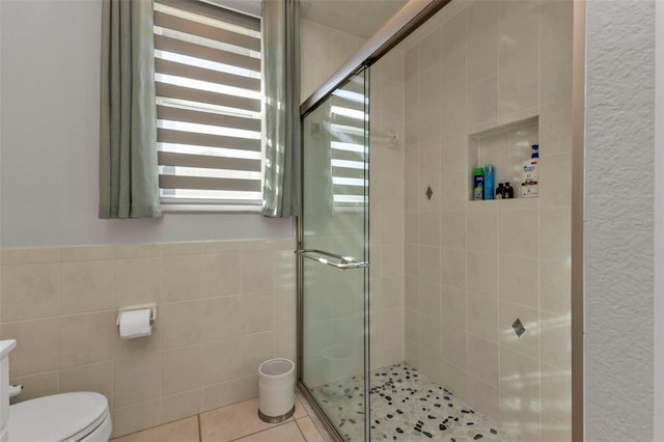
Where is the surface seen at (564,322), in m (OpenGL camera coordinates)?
(1.02, -0.44, -1.30)

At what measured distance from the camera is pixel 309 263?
171 cm

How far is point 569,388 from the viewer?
51.0 inches

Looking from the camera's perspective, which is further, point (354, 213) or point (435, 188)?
point (435, 188)

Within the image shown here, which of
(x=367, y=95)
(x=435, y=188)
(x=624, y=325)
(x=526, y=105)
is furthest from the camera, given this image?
(x=435, y=188)

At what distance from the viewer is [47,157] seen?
4.30 ft

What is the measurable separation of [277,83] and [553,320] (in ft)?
5.99

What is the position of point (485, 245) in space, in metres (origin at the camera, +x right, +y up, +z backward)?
(0.86, -0.14, -1.67)

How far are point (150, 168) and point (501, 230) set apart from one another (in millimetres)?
1806

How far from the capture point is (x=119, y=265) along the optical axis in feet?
4.69

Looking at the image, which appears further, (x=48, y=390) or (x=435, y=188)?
(x=435, y=188)

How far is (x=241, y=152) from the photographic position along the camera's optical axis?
5.61ft

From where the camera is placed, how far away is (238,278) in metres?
1.67

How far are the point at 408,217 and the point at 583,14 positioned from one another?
180 centimetres

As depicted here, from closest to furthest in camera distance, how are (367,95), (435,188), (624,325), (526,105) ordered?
1. (624,325)
2. (367,95)
3. (526,105)
4. (435,188)

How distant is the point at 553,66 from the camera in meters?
1.34

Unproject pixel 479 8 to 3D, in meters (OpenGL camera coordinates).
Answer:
(0.83, 1.20, -1.67)

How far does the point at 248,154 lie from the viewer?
173cm

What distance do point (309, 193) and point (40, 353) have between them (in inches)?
56.4

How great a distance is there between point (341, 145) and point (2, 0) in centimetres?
155

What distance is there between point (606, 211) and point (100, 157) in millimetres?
1722

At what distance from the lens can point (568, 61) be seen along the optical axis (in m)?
1.28

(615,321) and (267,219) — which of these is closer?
(615,321)
